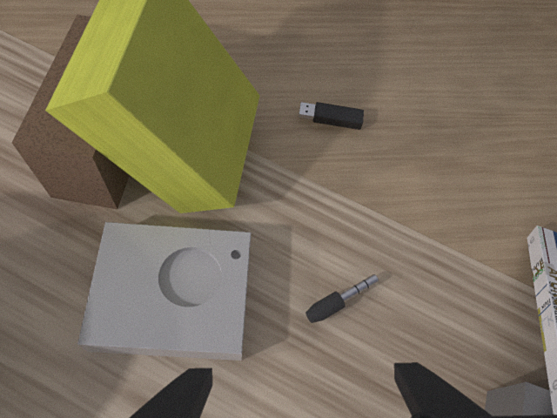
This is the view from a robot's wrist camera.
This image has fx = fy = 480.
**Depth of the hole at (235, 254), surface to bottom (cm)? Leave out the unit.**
0.5

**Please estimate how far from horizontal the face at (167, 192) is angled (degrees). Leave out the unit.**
90

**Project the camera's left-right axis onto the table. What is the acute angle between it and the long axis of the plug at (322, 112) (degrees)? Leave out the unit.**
8

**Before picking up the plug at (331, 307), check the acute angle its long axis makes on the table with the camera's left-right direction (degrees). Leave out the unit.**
31

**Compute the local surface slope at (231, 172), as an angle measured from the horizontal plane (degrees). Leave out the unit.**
57

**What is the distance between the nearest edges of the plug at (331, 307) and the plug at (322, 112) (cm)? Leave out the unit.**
12.2

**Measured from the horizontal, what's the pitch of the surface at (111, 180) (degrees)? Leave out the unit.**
90

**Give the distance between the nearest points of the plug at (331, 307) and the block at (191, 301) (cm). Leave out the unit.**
3.8

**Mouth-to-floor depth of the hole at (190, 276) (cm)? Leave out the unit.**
0.5

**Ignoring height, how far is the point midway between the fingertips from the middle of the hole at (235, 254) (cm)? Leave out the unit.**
9.5

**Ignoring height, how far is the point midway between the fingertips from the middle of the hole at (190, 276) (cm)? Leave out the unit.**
9.1

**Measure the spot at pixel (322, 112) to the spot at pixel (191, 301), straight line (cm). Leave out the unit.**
17.8

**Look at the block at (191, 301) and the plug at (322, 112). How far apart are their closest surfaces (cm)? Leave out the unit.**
11.5

